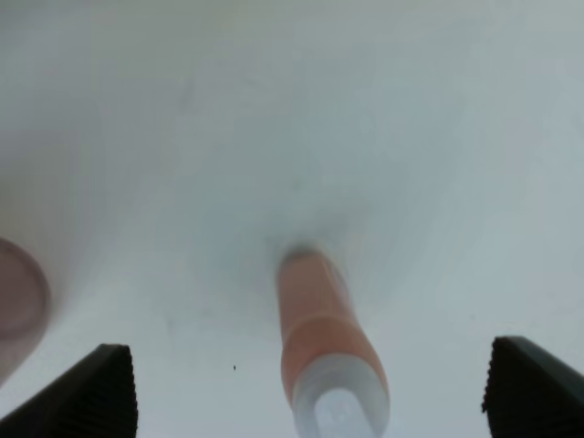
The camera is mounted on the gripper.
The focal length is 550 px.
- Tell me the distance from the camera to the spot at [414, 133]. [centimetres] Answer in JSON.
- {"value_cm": 25.3}
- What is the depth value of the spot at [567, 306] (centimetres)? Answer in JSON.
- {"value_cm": 27.0}
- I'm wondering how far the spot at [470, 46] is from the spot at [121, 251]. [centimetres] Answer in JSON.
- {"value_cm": 18.2}
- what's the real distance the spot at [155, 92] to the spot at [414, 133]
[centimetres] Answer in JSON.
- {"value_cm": 11.7}
